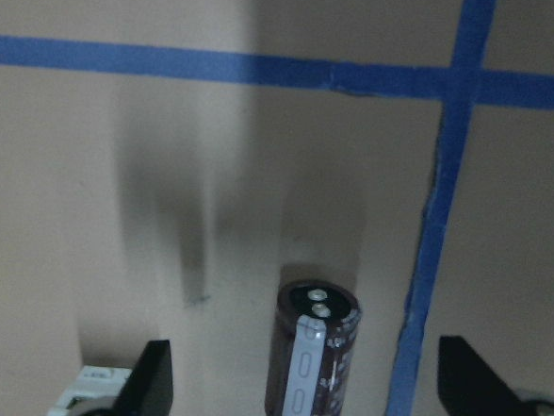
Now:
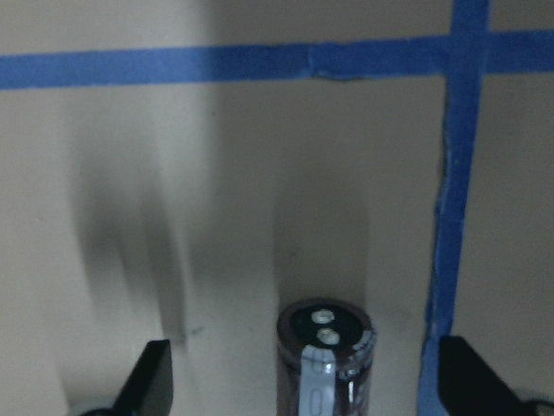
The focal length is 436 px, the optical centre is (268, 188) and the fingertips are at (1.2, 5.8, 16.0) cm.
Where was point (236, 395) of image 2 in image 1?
[232, 361]
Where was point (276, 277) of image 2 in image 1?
[280, 259]
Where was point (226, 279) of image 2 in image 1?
[238, 255]
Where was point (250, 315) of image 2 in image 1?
[253, 290]
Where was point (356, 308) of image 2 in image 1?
[346, 291]
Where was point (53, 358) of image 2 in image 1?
[74, 311]
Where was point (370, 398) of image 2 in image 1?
[349, 374]
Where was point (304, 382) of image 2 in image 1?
[297, 345]
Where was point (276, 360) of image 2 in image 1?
[272, 331]
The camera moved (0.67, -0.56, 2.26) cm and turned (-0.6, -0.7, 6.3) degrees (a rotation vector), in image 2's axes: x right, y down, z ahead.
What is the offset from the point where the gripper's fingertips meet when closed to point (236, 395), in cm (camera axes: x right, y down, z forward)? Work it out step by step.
Same point in image 1: (232, 361)
Lens distortion: small
Corrected for the turn = (232, 361) rotated by (0.6, 0.7, -6.3) degrees = (256, 358)
Parallax in y = 358 - 395 = -37 px
Pixels from centre = 358 - 188 = 170 px
Depth = (focal length * move down - pixels from centre * move ahead) / parallax = (436 * (-0.56) - 170 * 2.26) / (-37) = (-244.16 - 384.2) / (-37) = -628.36 / (-37) = 17.0 cm
Right of the camera = (x - centre x) * depth / focal length = (236 - 268) * 17.0 / 436 = -1.2 cm
Down from the camera = (y - centre y) * depth / focal length = (395 - 188) * 17.0 / 436 = 8.1 cm
Offset = (right, down, depth) - fingertips = (-1.2, 8.1, 17.0) - (1.2, 5.8, 16.0) = (-2.4, 2.3, 1.0) cm
Between the fingers? no
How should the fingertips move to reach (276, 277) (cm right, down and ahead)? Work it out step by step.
Same point in image 1: (280, 259)
Lens distortion: small
Corrected for the turn = (280, 259) rotated by (0.6, 0.7, -6.3) degrees = (293, 252)
Parallax in y = 252 - 277 = -25 px
Pixels from centre = 252 - 188 = 64 px
Depth = (focal length * move down - pixels from centre * move ahead) / parallax = (436 * (-0.56) - 64 * 2.26) / (-25) = (-244.16 - 144.64) / (-25) = -388.8 / (-25) = 15.6 cm
Right of the camera = (x - centre x) * depth / focal length = (276 - 268) * 15.6 / 436 = 0.3 cm
Down from the camera = (y - centre y) * depth / focal length = (277 - 188) * 15.6 / 436 = 3.2 cm
Offset = (right, down, depth) - fingertips = (0.3, 3.2, 15.6) - (1.2, 5.8, 16.0) = (-0.9, -2.6, -0.4) cm
Between the fingers? no
